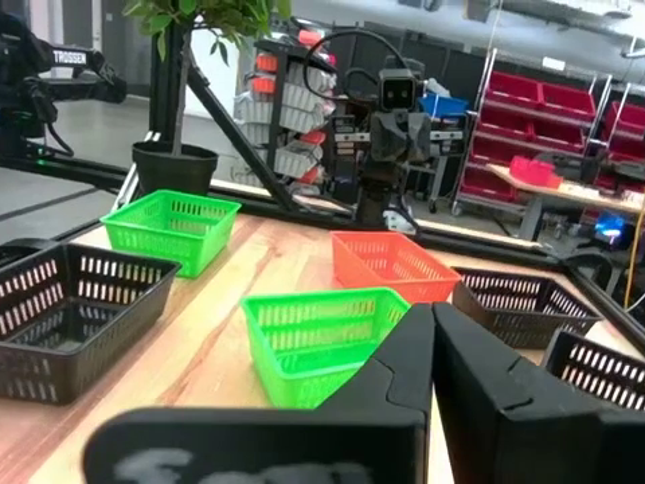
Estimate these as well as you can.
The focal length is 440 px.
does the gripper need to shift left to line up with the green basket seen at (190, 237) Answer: Yes.
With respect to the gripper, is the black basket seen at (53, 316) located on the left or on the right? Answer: Left.
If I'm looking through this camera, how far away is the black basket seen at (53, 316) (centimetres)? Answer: 37.3cm.
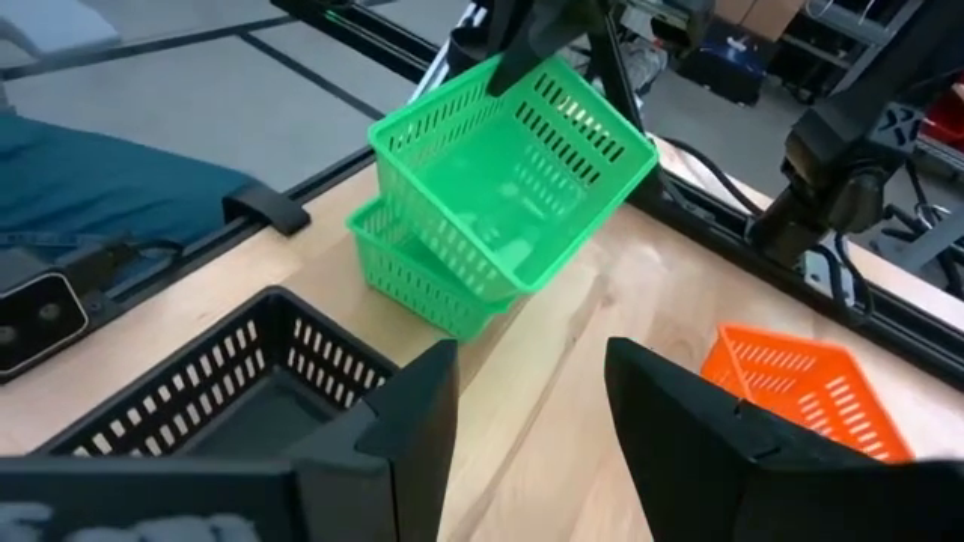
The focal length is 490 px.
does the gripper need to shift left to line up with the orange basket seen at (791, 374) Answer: No.
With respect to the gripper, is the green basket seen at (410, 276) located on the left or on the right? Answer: Left.
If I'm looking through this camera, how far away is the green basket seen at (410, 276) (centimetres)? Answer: 29.9cm.
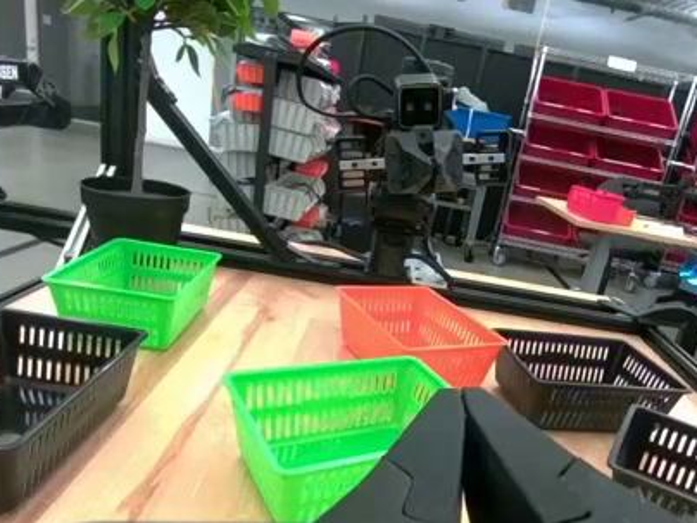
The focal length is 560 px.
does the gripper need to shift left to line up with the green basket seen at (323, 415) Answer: Yes.
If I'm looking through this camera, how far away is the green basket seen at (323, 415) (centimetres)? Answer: 40.2cm.
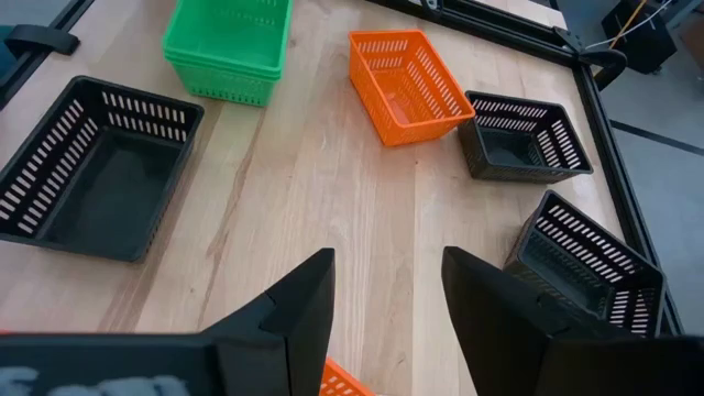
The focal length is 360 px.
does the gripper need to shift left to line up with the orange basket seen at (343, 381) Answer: Yes.
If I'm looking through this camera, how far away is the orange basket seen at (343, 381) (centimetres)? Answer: 25.9cm.
